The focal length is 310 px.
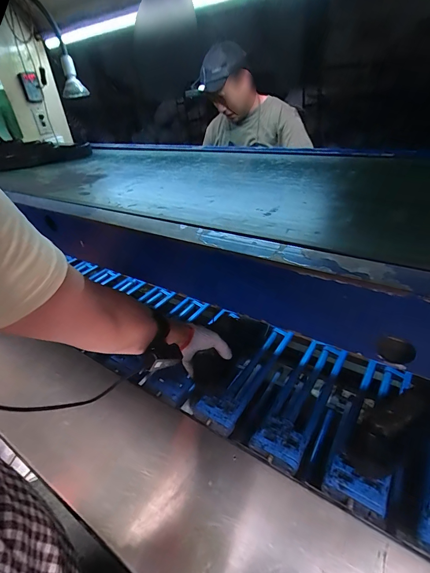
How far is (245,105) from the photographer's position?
1.092 m

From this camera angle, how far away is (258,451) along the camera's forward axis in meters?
0.575

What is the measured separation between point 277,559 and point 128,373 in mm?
489

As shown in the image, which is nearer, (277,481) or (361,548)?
(361,548)

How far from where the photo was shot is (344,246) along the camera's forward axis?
0.302 metres

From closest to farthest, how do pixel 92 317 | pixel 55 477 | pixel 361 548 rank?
1. pixel 92 317
2. pixel 361 548
3. pixel 55 477

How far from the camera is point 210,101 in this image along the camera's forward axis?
1203mm

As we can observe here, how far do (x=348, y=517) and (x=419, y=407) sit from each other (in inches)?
8.16

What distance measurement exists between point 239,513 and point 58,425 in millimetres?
402

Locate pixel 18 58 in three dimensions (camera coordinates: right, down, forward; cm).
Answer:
(-75.8, -87.8, 119.8)

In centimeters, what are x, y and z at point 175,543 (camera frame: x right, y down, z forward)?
(-5.8, 37.6, 45.5)

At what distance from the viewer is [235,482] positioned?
505 mm

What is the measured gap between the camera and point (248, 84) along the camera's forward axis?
42.02 inches

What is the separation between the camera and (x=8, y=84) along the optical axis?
1236 mm

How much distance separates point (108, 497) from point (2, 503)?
0.242 metres

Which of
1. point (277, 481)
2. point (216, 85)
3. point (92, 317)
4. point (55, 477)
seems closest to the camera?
point (92, 317)

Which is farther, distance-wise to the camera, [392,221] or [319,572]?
[319,572]

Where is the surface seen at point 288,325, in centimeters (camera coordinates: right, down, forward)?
(7.4, 4.0, 31.2)

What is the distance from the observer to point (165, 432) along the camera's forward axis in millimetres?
599

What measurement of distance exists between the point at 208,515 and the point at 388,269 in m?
0.452

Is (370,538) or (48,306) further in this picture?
(370,538)

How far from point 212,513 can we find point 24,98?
1574mm

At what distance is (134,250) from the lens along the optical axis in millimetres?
400
